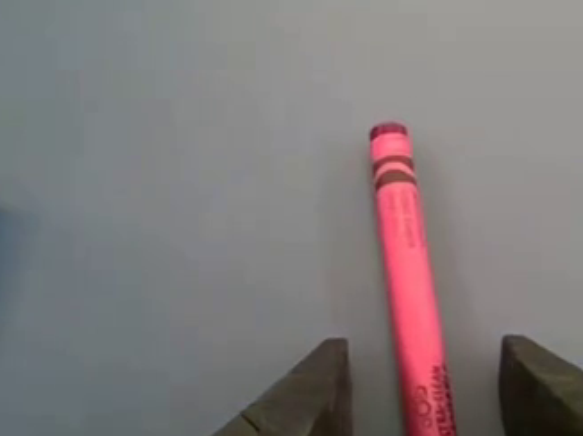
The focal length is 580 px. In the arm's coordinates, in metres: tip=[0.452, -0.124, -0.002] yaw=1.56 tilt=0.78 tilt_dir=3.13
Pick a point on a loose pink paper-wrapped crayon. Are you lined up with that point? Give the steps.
Loose pink paper-wrapped crayon: at (414, 338)
Spot straight below the gripper: (423, 373)
Error right in the image ≈ -0.002 m
Error up in the image ≈ 0.004 m
Image right, in the arm's axes = (cos(yaw), sin(yaw)) = (cos(1.56), sin(1.56)) = (0.011, 1.000)
Image up, in the arm's axes = (-sin(yaw), cos(yaw)) = (-1.000, 0.011)
Move = error right × image right + error up × image up = -0.002 × (0.011, 1.000) + 0.004 × (-1.000, 0.011) = (-0.004, -0.002) m
Goal = tip + move = (0.452, -0.124) + (-0.004, -0.002) = (0.448, -0.126) m
Distance to move = √((-0.004)² + (-0.002)²) = 0.004 m
Lined up (within 0.02 m)? 0.004 < 0.02, so yes
